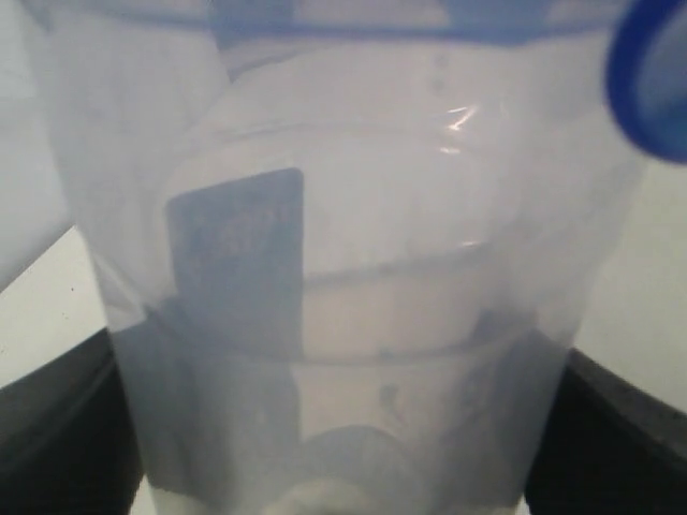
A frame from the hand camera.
Operator: What's the depth to the surface at <658, 175> in centimeters?
Robot: 27.1cm
Operator: What's the depth to the surface at <17, 91> in centimeters?
Robot: 52.5cm
Operator: What's the depth to the surface at <23, 266> in centimeters?
Robot: 48.6cm
Operator: What's the depth to the surface at <50, 275> in centimeters?
Robot: 43.9cm
